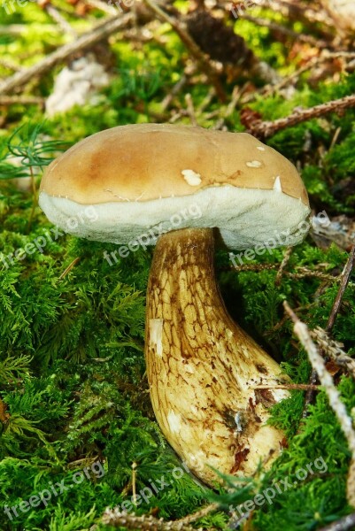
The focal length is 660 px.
Q: Okay, the brown mushroom cap at 173,185 versus the small brown stick at 287,273: which one's closer to the camera?
A: brown mushroom cap
Q: Compare the depth of the surface at 194,193 and the surface at 84,379; which is closer to the camera?
A: surface at 194,193
Q: Which is the more distant of the surface at 298,450 and the surface at 307,148?
A: surface at 307,148
Q: Camera-to-curved mushroom stalk range? (in meters)
A: 0.255
